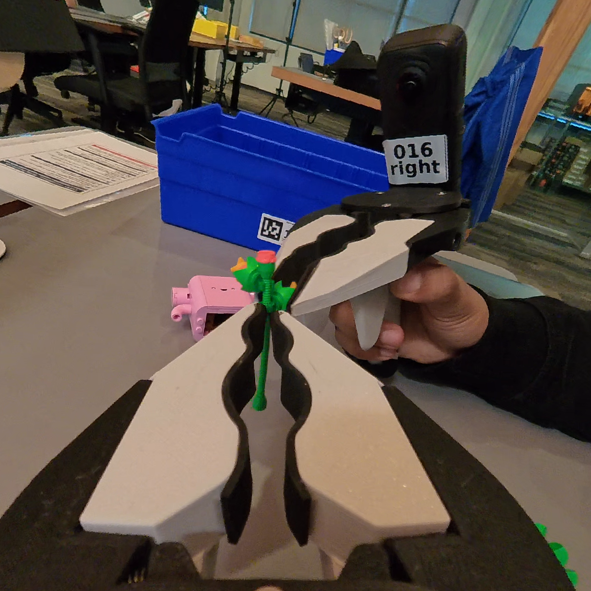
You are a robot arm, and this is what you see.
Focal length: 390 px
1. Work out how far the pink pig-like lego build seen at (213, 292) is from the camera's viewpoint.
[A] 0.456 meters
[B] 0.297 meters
B
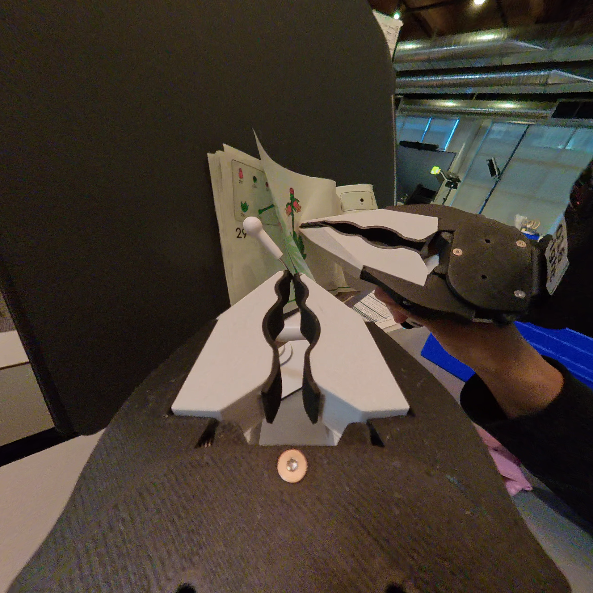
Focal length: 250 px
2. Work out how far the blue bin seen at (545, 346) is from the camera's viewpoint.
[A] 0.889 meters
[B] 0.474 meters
B
